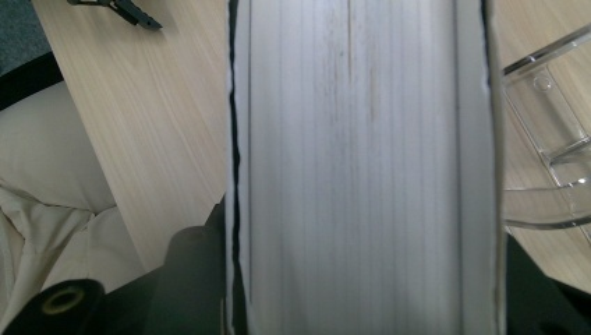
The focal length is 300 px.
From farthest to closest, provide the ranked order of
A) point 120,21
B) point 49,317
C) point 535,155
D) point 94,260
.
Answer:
point 94,260, point 120,21, point 535,155, point 49,317

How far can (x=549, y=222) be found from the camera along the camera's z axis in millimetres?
255

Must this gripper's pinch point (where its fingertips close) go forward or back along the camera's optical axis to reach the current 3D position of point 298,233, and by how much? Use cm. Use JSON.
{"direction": "back", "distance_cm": 4.8}

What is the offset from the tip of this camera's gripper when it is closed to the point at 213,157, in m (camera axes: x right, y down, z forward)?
(-0.084, -0.016, 0.170)

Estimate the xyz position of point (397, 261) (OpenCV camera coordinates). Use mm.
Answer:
(21, 20, 63)

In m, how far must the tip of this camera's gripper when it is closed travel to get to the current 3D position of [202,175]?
0.194

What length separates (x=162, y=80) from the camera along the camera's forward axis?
0.960 ft

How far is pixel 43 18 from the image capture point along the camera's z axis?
1.006 ft

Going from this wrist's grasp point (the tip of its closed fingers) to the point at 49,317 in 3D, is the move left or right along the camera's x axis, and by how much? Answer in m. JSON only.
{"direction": "left", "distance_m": 0.052}

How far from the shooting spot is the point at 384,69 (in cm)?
6.2

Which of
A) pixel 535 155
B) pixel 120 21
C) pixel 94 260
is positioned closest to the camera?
pixel 535 155

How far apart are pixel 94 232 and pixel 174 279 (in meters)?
0.384

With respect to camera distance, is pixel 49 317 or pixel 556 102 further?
pixel 556 102

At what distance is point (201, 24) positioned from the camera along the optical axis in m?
0.295

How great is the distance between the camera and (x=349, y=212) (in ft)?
0.209

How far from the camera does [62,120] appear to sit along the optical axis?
1.224 ft

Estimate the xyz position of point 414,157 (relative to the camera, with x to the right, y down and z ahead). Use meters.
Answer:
(0.025, -0.002, 0.062)

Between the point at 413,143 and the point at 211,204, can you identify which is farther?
the point at 211,204

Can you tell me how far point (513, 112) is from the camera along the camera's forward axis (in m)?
0.264

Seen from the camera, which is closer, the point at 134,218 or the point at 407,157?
the point at 407,157

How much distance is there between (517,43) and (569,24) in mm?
46

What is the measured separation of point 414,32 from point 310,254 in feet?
0.167

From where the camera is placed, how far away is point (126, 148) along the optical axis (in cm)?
28.9

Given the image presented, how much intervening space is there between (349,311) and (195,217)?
23.8cm

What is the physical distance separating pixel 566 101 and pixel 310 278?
316 millimetres

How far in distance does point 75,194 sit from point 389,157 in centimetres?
44.0

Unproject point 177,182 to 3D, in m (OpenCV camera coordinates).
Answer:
(-0.109, 0.014, 0.283)
